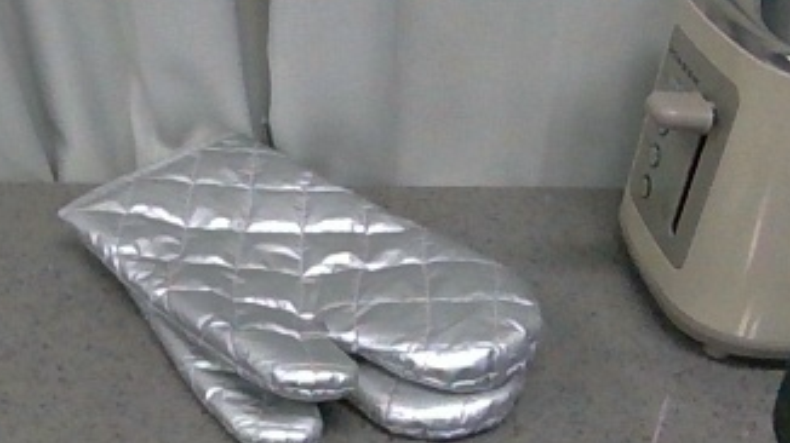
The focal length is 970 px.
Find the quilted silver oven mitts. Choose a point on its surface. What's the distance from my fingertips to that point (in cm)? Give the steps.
Where the fingertips would meet: pixel (368, 385), depth ≈ 10.2 cm
Quilted silver oven mitts: pixel (308, 291), depth ≈ 53.2 cm
Forward = object depth − fingertip depth = 53.2 − 10.2 = 43.0 cm
Right of the fingertips ≈ 1.1 cm
Down from the fingertips ≈ 2.6 cm
Straight-line distance = √(forward² + right² + down²) = √(43.0² + 1.1² + 2.6²) = 43.1 cm
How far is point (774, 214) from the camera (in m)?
0.473
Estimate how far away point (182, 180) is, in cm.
60.9
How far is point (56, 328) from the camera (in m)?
0.549
